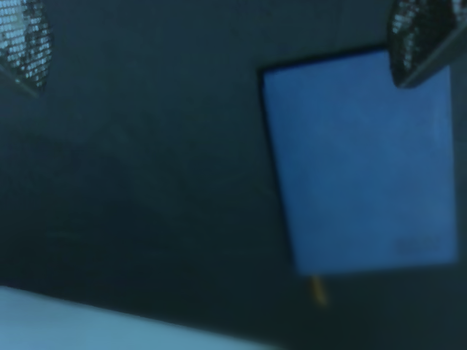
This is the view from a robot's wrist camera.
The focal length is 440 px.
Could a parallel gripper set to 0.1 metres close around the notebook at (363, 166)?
no
